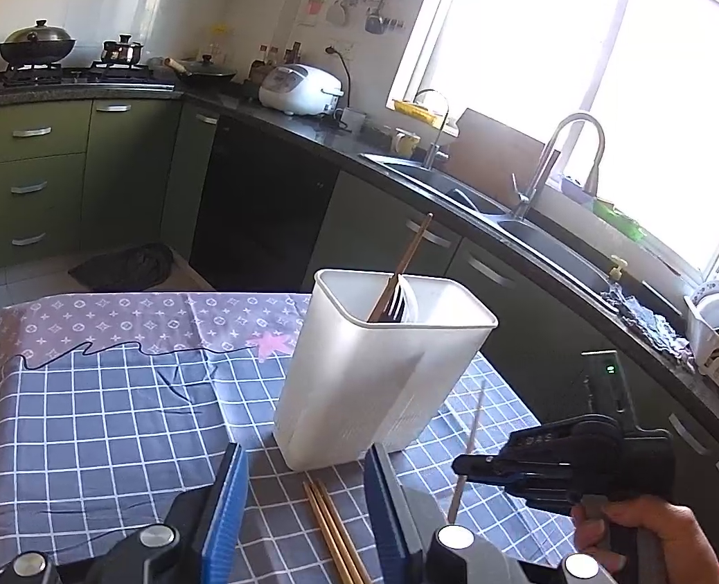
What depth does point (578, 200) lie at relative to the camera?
4.308 ft

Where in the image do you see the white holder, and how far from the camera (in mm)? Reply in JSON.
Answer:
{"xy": [378, 370], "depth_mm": 284}

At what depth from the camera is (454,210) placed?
102.1 centimetres

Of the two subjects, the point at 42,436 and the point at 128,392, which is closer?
the point at 42,436

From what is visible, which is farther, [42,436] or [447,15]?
[447,15]

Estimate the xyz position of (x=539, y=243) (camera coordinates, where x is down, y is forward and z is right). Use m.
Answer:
(-0.164, 1.254, 0.565)

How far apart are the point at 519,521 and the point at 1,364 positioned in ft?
1.76

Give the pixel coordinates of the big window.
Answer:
(620, 73)

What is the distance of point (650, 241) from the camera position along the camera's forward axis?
1.23 metres

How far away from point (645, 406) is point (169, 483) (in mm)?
944

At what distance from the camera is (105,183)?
1485mm

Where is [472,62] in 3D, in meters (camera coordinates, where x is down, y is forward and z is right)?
(-0.948, 1.526, 0.483)

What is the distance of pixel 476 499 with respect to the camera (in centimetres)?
37.0

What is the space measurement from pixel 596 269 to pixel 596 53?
32.86 inches

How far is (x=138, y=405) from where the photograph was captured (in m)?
0.32

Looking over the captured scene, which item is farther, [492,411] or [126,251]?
[126,251]

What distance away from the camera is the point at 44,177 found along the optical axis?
1.24 metres

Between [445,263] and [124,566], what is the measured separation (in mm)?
1021

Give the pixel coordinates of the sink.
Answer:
[472, 205]

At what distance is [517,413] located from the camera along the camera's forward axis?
0.53 meters

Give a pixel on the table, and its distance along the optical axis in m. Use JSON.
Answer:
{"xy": [98, 424], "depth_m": 0.288}
